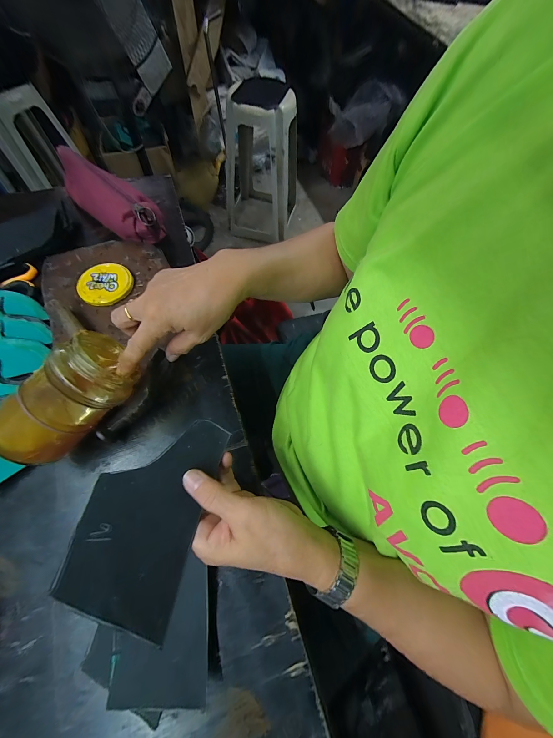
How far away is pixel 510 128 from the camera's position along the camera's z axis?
0.131 metres

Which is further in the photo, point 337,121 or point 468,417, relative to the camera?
point 337,121

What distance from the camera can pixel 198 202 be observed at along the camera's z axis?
5.322ft

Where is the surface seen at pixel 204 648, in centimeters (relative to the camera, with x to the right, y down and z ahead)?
(-6.4, 24.8, 23.2)

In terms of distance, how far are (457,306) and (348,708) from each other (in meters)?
1.160

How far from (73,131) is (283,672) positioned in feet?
7.392

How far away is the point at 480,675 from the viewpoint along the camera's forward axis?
0.679 ft

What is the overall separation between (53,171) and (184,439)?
188.7cm

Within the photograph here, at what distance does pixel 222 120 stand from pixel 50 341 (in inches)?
69.79

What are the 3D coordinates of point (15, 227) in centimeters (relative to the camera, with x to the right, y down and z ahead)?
(-40.5, -21.9, 40.7)

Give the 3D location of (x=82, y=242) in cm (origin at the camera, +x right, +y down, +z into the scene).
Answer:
(-31.7, -20.7, 42.7)

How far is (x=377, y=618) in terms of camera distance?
0.698 feet

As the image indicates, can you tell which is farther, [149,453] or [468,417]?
[149,453]

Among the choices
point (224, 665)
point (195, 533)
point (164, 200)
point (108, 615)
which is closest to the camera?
point (108, 615)

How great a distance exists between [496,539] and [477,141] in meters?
0.215

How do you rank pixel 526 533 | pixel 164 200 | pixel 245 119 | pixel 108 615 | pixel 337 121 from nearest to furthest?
pixel 526 533 < pixel 108 615 < pixel 164 200 < pixel 245 119 < pixel 337 121

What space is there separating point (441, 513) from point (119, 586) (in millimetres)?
206

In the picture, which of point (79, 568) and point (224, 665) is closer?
point (79, 568)

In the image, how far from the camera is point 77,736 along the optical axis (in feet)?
0.691

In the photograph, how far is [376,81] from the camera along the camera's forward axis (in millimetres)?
1182

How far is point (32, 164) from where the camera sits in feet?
4.022

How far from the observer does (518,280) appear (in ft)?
0.425

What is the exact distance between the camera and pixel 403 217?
180mm
